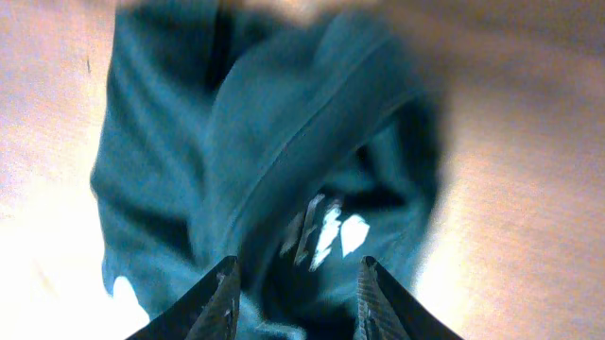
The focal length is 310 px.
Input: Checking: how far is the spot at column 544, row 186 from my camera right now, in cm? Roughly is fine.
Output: 14
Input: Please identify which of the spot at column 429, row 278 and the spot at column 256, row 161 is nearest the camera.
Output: spot at column 256, row 161
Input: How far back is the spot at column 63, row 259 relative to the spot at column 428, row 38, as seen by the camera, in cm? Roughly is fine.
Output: 12
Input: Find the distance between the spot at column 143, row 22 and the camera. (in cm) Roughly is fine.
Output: 16
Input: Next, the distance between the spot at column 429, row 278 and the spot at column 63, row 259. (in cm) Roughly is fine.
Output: 28
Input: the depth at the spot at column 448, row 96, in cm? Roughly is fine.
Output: 14
